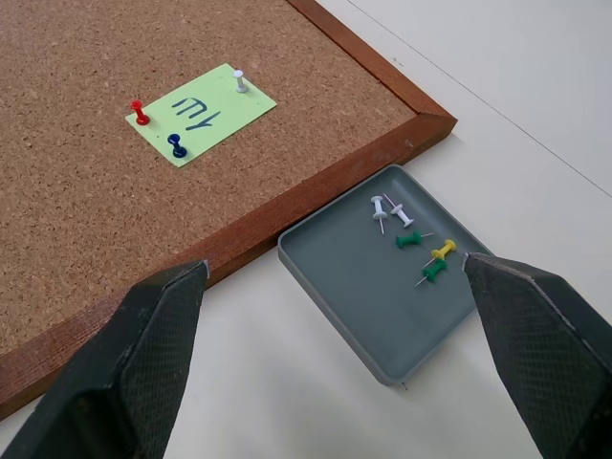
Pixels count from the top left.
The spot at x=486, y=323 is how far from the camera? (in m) 0.089
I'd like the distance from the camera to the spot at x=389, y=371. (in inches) 6.7
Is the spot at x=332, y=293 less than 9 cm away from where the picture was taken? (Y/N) N
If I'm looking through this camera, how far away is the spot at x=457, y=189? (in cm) 22.8
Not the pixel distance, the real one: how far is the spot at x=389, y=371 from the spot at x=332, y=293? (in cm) 4.4
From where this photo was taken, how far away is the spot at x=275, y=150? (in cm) 21.6
